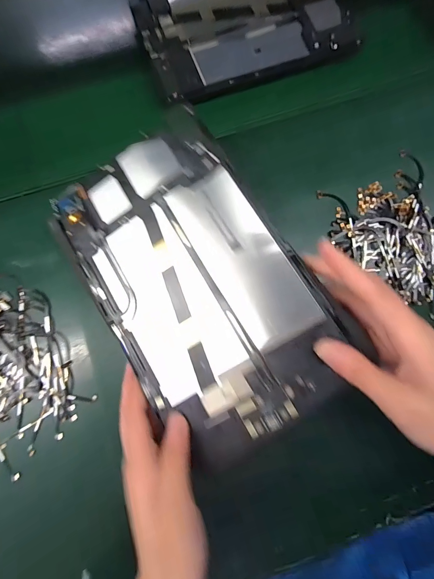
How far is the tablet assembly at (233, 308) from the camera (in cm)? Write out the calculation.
Edges: (99, 169), (297, 420)
True span ≈ 24.8 cm
Span in pixels = sqrt((297 - 99)^2 + (420 - 169)^2) = 320 px
Focal length ≈ 310 px
Distance = focal length * true span / span in pixels = 310 * 24.8 / 320 = 24.0 cm
